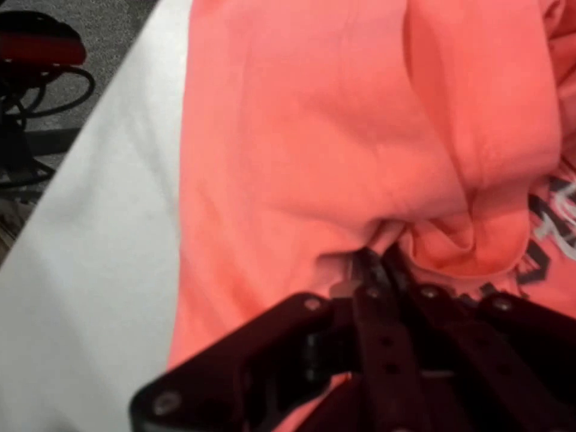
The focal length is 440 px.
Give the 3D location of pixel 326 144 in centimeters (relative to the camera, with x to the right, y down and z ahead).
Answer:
(1.4, -2.5, 15.7)

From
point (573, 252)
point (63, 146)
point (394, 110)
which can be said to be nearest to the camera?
point (394, 110)

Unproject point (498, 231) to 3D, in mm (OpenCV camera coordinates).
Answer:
(80, 6, 166)

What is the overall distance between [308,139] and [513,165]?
0.070 meters

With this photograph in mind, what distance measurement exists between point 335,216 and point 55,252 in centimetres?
20.9

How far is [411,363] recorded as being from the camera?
91mm

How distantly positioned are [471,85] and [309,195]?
66 mm

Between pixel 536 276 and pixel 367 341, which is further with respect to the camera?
pixel 536 276

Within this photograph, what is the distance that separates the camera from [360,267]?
149 mm

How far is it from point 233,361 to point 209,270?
0.099 meters

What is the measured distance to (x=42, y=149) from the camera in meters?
0.327

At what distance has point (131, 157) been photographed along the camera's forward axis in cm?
24.1

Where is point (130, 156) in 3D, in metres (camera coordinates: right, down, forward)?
(-0.086, -0.033, 0.242)

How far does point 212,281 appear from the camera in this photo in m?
0.193

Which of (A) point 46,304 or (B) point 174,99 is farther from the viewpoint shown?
(A) point 46,304

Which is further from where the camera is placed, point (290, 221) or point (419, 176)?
point (290, 221)

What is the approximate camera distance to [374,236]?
16.6cm

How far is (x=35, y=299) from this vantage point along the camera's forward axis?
0.304 m

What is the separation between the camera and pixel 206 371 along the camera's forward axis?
0.095 metres

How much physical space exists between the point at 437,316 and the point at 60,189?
240mm

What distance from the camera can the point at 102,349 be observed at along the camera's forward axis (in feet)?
0.956

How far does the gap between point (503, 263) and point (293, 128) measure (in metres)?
0.093

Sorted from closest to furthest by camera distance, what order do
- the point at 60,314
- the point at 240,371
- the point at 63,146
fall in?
1. the point at 240,371
2. the point at 60,314
3. the point at 63,146
